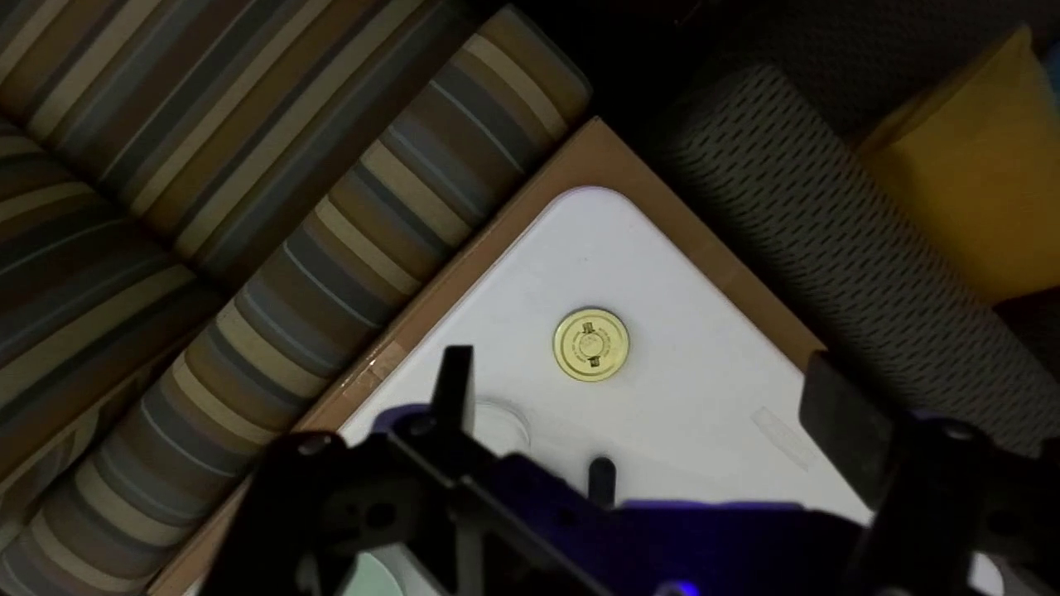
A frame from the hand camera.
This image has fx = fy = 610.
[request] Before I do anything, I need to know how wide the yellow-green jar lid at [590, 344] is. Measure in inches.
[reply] 2.6
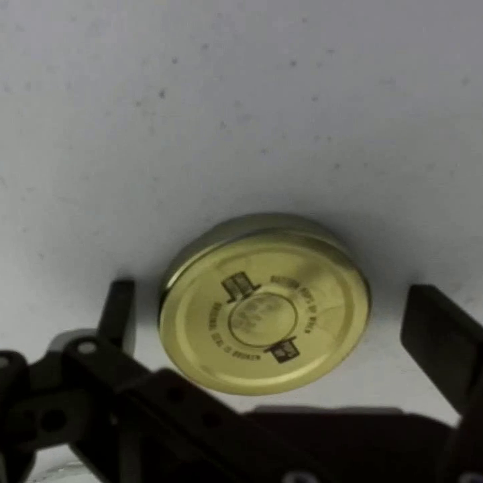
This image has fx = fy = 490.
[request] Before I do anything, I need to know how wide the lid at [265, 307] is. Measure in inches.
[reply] 2.6
